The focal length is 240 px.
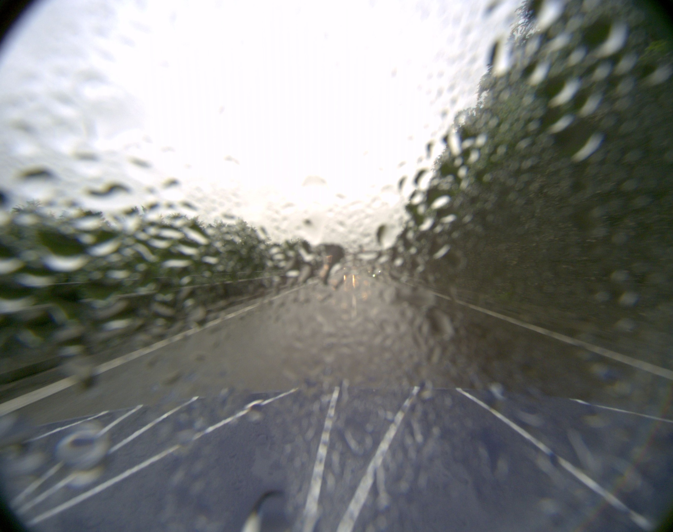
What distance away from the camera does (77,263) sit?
343 inches

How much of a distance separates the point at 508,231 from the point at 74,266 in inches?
651

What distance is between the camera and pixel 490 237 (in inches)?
423

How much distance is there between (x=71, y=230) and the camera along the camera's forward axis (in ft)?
53.1

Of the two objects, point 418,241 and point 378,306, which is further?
point 418,241

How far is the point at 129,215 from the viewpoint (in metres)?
30.9

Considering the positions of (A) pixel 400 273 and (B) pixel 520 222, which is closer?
(B) pixel 520 222

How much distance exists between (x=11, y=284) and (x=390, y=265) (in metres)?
39.7

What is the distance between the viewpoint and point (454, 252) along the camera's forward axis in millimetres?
14309

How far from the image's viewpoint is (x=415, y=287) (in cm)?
1622

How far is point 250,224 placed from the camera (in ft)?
122

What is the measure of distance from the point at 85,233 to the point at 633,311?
28.0 metres

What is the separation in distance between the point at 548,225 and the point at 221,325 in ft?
34.8

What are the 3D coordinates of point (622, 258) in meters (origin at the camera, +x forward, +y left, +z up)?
(5.22, -6.28, 0.23)

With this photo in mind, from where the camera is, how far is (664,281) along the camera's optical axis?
14.5 ft

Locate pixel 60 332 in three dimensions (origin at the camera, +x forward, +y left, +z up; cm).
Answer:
(444, 521, -119)

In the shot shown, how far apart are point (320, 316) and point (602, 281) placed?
7.12 meters

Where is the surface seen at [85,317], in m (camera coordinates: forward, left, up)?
(4.86, 5.19, -0.99)

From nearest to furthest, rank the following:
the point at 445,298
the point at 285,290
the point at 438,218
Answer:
the point at 445,298 → the point at 285,290 → the point at 438,218

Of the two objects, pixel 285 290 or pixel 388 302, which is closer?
pixel 388 302

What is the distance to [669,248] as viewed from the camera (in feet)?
14.7

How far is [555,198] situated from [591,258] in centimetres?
268

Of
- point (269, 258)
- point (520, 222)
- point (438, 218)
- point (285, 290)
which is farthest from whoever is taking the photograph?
point (269, 258)
